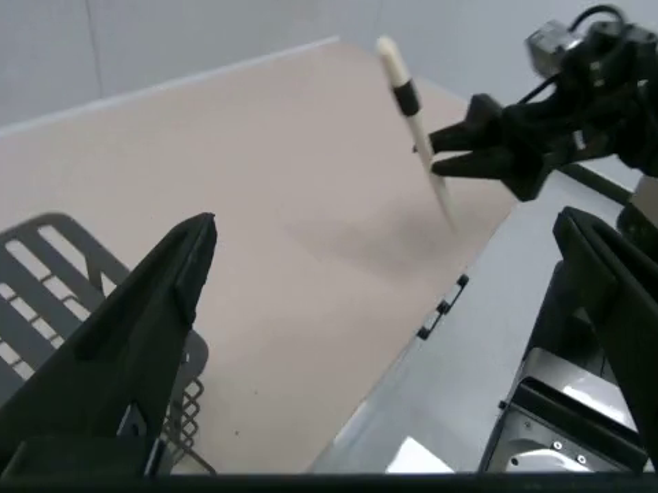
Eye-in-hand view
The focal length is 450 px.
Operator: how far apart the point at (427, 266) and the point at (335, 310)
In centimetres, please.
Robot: Around 16.7 centimetres.
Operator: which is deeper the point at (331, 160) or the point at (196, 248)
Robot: The point at (331, 160).
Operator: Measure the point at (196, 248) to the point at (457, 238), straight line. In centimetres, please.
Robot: Around 60.9 centimetres.
